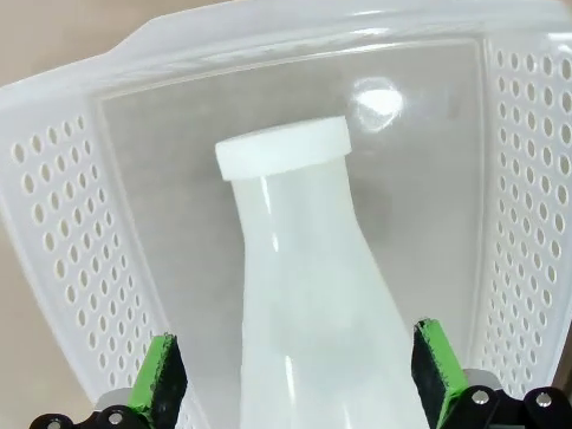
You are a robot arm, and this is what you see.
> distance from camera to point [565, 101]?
Approx. 5.1 inches.
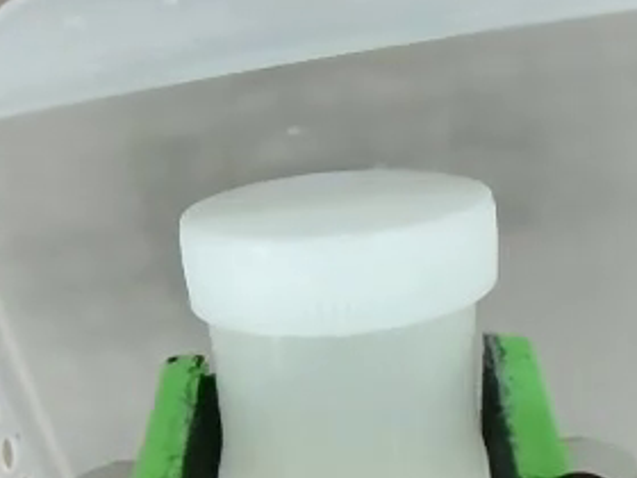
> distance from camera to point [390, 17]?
Approx. 3.1 inches.
